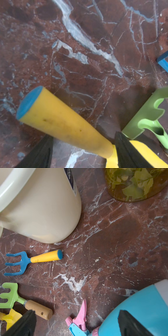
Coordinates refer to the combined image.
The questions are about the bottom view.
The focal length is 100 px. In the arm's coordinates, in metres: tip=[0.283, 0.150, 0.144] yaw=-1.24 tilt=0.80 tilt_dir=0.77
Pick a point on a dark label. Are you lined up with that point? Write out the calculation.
Dark label: pixel (71, 179)
Going straight down, the gripper lands at: (102, 297)
Gap right in the picture ≈ -0.029 m
Gap up in the picture ≈ 0.206 m
Picture right, in the arm's axes = (cos(yaw), sin(yaw)) = (cos(-1.24), sin(-1.24)) = (0.325, -0.946)
Picture up, in the arm's axes = (-sin(yaw), cos(yaw)) = (0.946, 0.325)
Move = gap right × picture right + gap up × picture up = -0.029 × (0.325, -0.946) + 0.206 × (0.946, 0.325) = (0.185, 0.094) m
New position = tip + move = (0.283, 0.150) + (0.185, 0.094) = (0.468, 0.244) m
Length of the move = √(0.185² + 0.094²) = 0.208 m
Lined up (within 0.02 m)? 0.208 ≥ 0.02, so no
